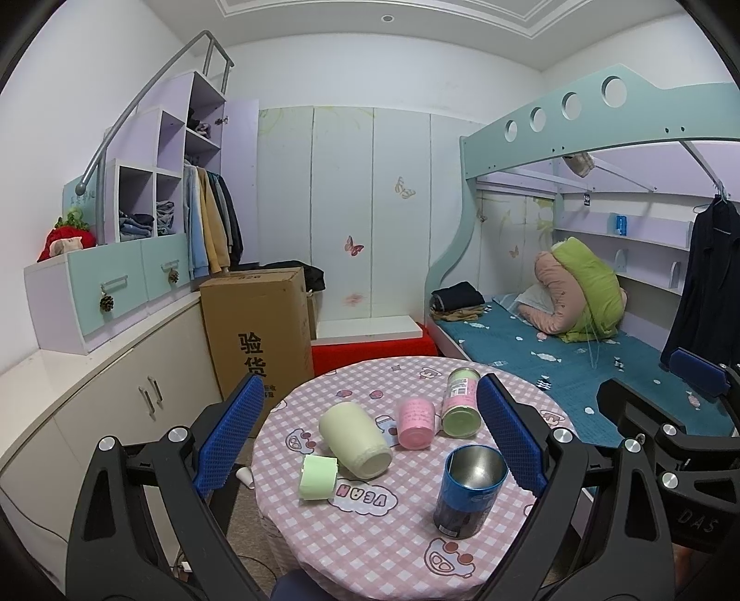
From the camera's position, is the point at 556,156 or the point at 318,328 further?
the point at 318,328

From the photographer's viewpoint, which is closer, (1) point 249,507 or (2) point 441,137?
(1) point 249,507

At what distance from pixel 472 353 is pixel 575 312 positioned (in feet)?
2.222

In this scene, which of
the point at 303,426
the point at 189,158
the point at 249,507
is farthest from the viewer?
the point at 189,158

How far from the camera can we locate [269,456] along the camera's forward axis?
377 mm

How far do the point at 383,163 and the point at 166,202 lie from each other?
4.360 feet

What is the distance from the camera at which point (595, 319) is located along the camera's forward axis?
1.229 meters

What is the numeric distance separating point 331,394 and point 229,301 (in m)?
0.760

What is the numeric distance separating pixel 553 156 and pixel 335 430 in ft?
4.075

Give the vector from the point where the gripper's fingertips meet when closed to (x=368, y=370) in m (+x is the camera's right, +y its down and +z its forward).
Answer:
(-0.005, 0.137, 0.529)

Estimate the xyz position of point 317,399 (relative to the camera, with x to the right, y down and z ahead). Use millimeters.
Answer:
(-107, 207, 547)

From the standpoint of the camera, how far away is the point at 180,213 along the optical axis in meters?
1.096

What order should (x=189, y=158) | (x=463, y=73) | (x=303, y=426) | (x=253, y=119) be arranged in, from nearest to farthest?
1. (x=303, y=426)
2. (x=189, y=158)
3. (x=253, y=119)
4. (x=463, y=73)

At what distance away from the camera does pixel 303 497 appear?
0.925 feet

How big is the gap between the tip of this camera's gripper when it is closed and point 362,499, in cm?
29.1

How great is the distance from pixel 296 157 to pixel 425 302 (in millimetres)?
1324

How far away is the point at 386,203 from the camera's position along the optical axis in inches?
70.60

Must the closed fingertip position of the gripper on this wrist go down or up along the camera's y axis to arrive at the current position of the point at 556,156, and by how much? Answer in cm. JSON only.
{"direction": "up", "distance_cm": 61.7}

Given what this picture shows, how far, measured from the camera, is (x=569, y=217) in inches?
71.10

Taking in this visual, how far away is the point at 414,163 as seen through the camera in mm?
1747

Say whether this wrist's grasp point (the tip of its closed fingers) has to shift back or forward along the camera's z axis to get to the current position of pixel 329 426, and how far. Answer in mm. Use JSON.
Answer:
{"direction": "forward", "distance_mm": 245}

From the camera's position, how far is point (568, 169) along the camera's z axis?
1665 millimetres

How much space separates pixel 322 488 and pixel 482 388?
28.5cm

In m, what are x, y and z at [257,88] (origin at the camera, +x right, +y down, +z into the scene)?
(-0.784, -1.453, 1.455)

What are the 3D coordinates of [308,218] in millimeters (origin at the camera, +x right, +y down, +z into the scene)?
(-401, -506, 1752)

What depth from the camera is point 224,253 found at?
4.316 feet

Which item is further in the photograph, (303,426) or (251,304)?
(251,304)
